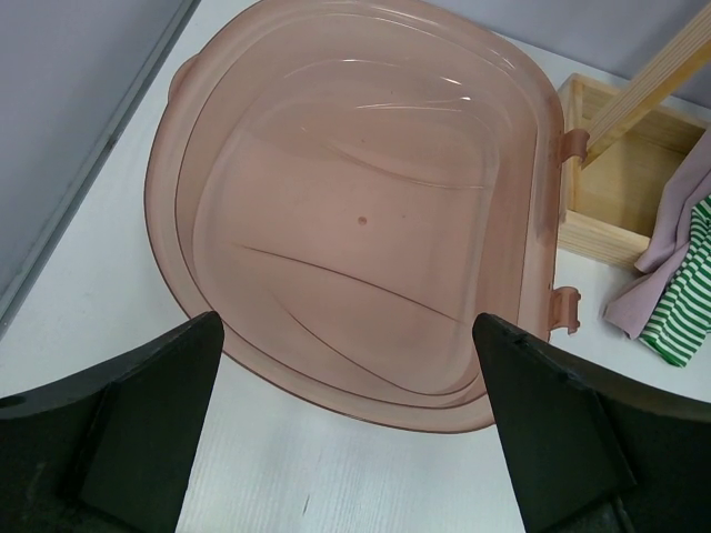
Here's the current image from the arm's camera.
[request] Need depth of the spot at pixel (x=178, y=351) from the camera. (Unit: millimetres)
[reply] That's 112 millimetres.
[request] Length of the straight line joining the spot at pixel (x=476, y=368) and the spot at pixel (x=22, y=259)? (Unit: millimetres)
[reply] Straight line: 431 millimetres.
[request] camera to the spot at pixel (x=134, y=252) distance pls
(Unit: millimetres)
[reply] That's 409 millimetres.
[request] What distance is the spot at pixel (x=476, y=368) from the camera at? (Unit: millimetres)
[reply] Roughly 385 millimetres from the viewpoint.
